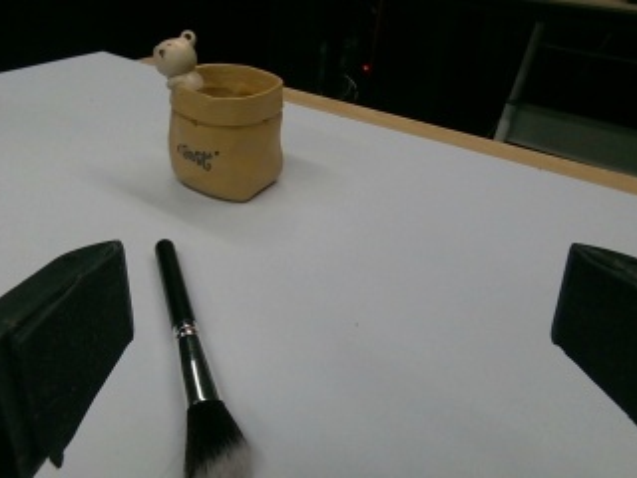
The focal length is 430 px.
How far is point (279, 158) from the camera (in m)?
0.32
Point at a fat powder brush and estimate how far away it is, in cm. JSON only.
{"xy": [215, 443], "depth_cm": 15.0}
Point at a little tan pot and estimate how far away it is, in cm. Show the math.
Position in the image: (223, 146)
Edge pixels: (170, 132), (279, 132)
Apparent size = 279 − 170 = 109 px
True size ≈ 7.6 cm
Depth = focal length × true size / apparent size = 430 × 7.6 / 109 = 30.0 cm
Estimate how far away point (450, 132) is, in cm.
49.7
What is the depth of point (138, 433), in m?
0.17
